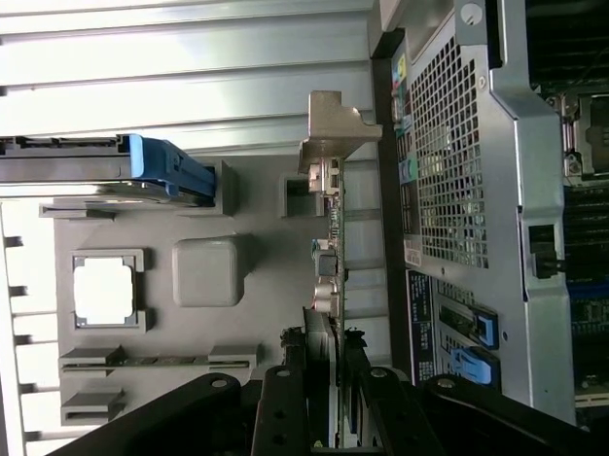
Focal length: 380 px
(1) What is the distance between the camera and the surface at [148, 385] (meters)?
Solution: 0.299
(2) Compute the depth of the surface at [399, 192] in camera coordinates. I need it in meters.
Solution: 0.291
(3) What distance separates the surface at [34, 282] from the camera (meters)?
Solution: 0.304
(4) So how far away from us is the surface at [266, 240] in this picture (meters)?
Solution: 0.302
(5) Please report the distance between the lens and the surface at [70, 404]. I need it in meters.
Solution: 0.278
